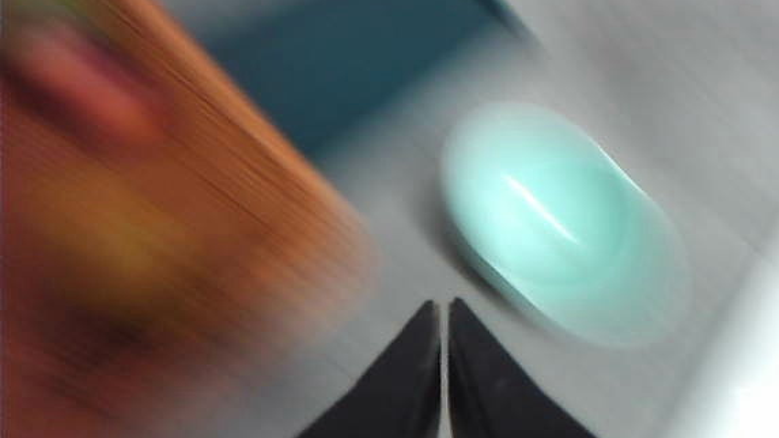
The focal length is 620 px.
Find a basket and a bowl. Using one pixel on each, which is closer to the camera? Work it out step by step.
Basket: at (151, 252), depth ~ 32.2 cm
Bowl: at (564, 225), depth ~ 43.3 cm
Comparison: 32.2 < 43.3
Closer: basket
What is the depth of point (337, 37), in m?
0.480
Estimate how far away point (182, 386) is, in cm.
28.3
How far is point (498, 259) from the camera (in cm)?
41.1
